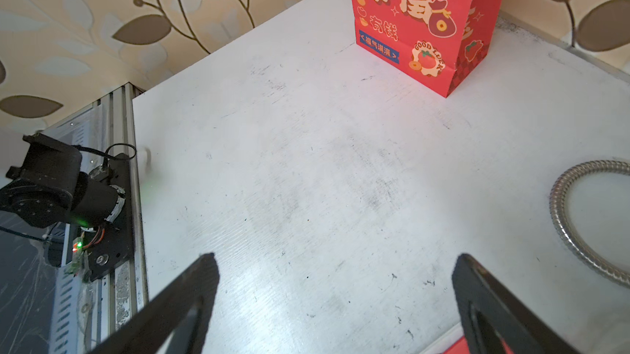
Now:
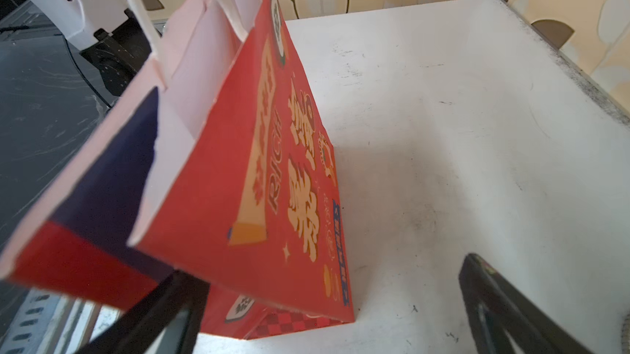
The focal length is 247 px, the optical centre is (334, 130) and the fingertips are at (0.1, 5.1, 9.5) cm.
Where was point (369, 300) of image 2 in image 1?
[355, 289]
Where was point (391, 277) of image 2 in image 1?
[367, 259]
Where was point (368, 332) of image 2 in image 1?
[362, 317]
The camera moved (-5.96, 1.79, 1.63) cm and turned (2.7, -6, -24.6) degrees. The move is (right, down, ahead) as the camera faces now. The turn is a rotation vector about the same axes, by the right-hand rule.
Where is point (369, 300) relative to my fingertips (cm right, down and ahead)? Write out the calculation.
Match in image 1: (355, 289)
Lens distortion: small, but non-square pixels can throw off triangulation
Depth by eye ~ 25.9 cm
Right of the camera ~ 3.6 cm
Down from the camera ~ 16.6 cm
From the fingertips = (right, down, depth) - fingertips = (3.6, 16.6, 25.9) - (0.1, 5.1, 9.5) = (3.5, 11.5, 16.4) cm
Between the fingers? no
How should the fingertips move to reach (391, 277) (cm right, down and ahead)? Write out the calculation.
Match in image 1: (367, 259)
Lens distortion: small, but non-square pixels can throw off triangulation
Depth by eye ~ 27.1 cm
Right of the camera ~ 6.2 cm
Down from the camera ~ 15.0 cm
From the fingertips = (right, down, depth) - fingertips = (6.2, 15.0, 27.1) - (0.1, 5.1, 9.5) = (6.1, 9.9, 17.6) cm
Between the fingers? no
